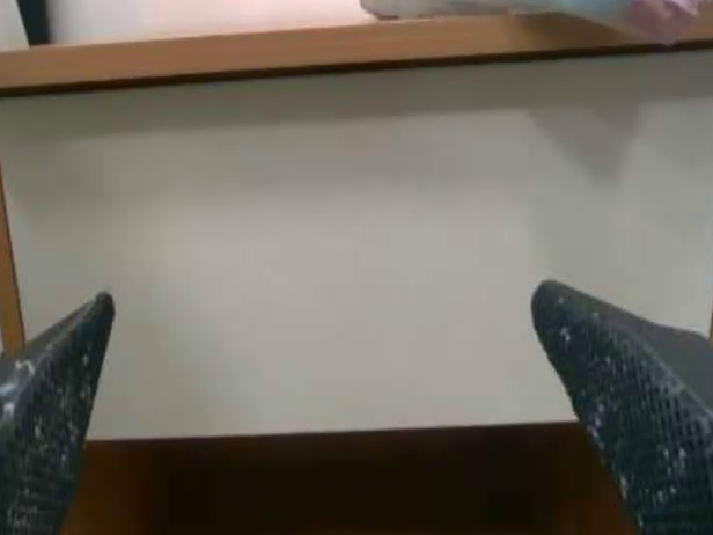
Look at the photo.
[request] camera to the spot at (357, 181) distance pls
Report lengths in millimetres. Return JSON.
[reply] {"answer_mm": 289}
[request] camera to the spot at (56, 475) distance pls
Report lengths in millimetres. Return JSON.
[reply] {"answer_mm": 98}
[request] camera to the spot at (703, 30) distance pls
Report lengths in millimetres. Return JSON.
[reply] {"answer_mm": 278}
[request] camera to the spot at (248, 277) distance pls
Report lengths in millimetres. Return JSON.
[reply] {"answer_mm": 295}
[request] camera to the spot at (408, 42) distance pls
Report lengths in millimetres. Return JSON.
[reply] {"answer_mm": 257}
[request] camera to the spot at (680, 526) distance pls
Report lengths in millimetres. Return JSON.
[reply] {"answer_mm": 97}
